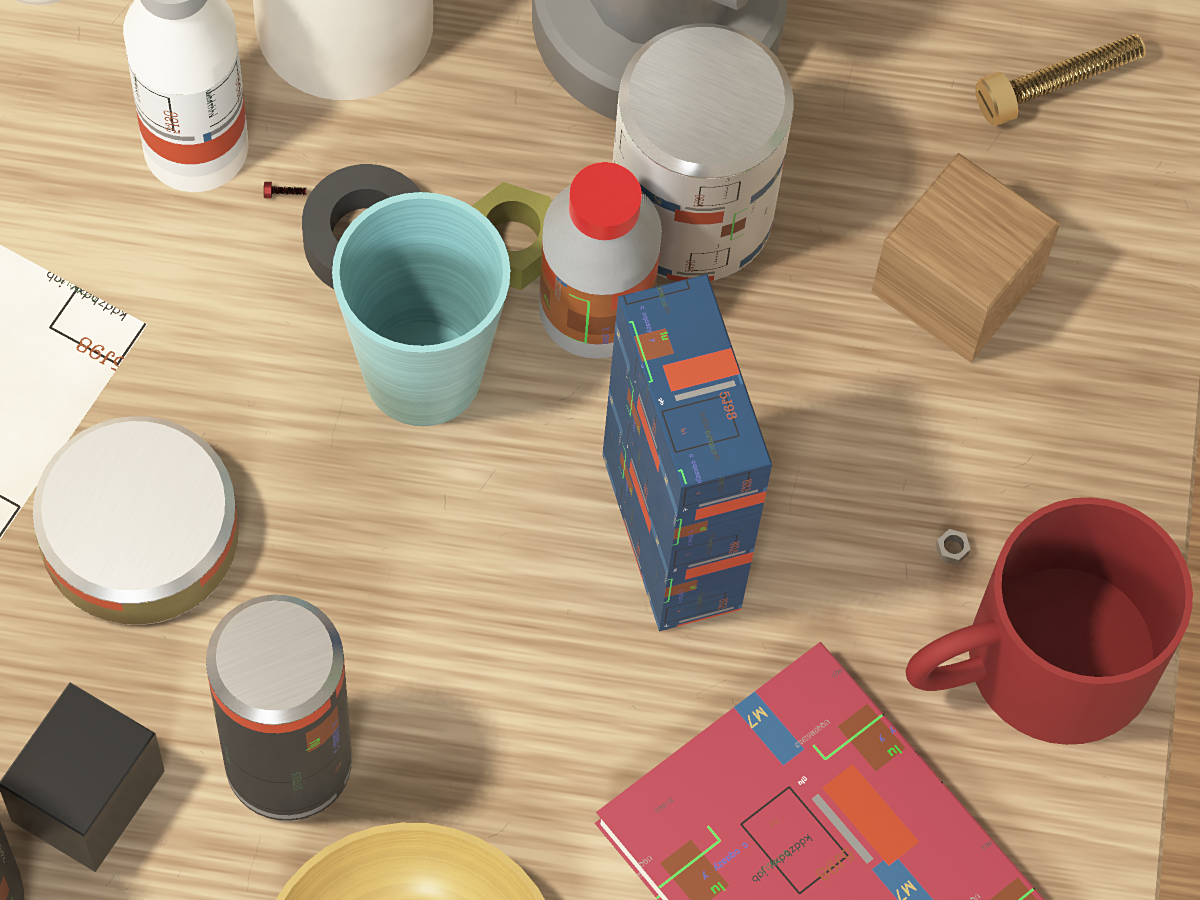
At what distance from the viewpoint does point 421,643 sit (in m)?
1.528

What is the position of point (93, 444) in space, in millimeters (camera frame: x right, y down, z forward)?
(-215, -2, 1520)

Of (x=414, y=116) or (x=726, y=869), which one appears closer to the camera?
(x=726, y=869)

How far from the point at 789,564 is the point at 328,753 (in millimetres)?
233

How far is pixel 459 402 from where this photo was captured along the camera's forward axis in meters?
1.552

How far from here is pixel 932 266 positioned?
1546 millimetres

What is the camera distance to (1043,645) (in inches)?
60.41

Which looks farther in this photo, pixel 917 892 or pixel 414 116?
pixel 414 116

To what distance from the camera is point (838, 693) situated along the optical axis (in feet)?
4.951

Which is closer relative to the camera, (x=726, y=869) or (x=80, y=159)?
(x=726, y=869)

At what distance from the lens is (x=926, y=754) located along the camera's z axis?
1.517 meters

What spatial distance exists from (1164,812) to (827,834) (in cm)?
14.7

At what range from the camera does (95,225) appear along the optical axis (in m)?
1.600

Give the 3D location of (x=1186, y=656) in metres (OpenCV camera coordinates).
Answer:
(0.366, 0.129, 2.238)

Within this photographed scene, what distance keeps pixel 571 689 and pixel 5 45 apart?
0.401 metres

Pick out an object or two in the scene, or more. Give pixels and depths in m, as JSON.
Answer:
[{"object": "cube", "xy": [964, 257], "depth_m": 1.548}, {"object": "bolt", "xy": [281, 190], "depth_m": 1.604}]

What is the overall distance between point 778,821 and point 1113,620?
0.176 metres

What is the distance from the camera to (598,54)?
63.13 inches
